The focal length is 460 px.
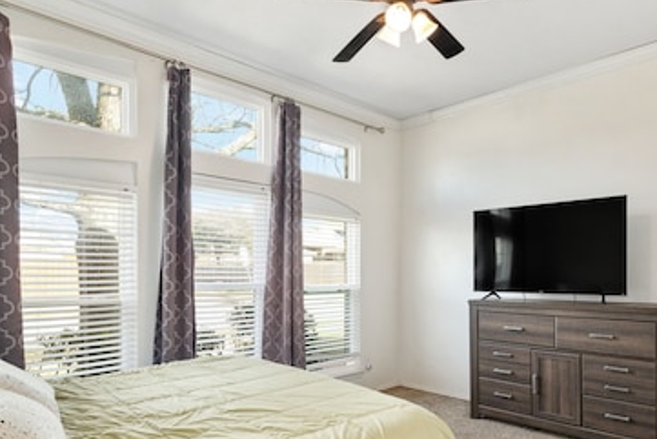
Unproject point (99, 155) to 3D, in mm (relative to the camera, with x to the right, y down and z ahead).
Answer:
(-1489, -390, 3328)

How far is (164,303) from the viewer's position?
3336 mm

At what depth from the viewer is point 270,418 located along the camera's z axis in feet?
5.92

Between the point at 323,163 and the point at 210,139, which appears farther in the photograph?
the point at 323,163

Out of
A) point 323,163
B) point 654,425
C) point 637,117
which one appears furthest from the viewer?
point 323,163

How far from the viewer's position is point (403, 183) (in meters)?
5.29

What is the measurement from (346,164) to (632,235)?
2.75m

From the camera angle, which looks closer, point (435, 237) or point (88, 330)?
point (88, 330)

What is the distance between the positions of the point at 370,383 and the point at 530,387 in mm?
1788

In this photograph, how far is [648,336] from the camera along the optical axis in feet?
9.26

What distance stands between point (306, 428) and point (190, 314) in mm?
1995

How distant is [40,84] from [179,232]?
47.4 inches

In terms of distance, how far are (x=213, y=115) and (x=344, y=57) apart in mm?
1434

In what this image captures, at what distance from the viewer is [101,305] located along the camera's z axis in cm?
326

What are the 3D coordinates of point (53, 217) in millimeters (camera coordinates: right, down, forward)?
(-1706, 18, 3151)

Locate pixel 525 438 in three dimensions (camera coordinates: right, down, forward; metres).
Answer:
(1.52, 1.69, 3.25)

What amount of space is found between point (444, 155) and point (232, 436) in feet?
12.8

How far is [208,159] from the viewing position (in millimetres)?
3829

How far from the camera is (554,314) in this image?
10.9ft

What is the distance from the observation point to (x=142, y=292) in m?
3.39

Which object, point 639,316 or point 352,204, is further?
point 352,204

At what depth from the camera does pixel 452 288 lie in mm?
4624

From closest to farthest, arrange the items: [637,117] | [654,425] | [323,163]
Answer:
1. [654,425]
2. [637,117]
3. [323,163]
